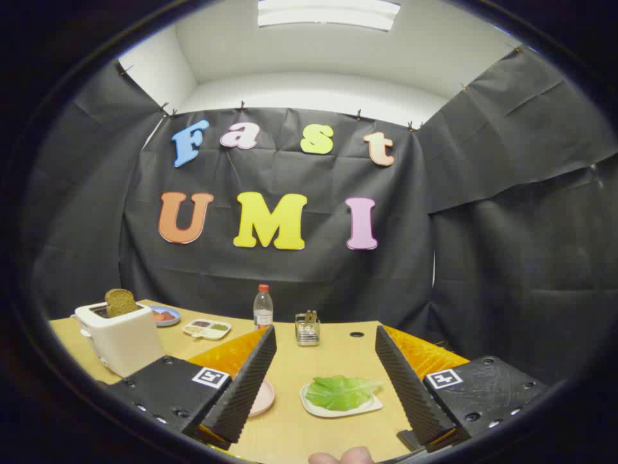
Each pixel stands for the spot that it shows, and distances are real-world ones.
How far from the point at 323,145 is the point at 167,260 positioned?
1.147 m

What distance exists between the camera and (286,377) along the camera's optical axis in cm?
37.3

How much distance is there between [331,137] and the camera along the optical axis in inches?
45.13

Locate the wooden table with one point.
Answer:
(329, 426)

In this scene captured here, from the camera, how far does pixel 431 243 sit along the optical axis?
3.343ft

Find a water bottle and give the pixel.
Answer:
[263,307]

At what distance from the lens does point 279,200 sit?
1.055 m

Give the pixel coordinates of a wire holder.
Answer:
(307, 328)

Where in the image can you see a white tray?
(310, 407)

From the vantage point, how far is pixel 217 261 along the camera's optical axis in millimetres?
949

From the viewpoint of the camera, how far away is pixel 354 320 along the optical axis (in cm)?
99.5

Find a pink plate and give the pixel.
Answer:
(263,397)

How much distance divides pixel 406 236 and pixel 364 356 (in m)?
0.775

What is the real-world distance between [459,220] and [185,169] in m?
1.526

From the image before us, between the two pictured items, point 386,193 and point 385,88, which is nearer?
point 386,193

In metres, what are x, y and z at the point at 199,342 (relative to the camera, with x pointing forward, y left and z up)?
(0.499, 0.366, -0.395)

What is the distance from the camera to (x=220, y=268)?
0.945 m

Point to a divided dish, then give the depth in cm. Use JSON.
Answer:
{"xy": [208, 329], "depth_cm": 59.3}

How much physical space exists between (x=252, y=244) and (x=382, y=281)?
0.699m

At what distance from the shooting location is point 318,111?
1.166 m

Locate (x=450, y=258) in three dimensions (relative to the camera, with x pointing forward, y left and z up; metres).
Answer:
(0.870, -0.717, -0.152)

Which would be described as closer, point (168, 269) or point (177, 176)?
point (168, 269)

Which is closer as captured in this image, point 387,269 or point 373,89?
point 387,269
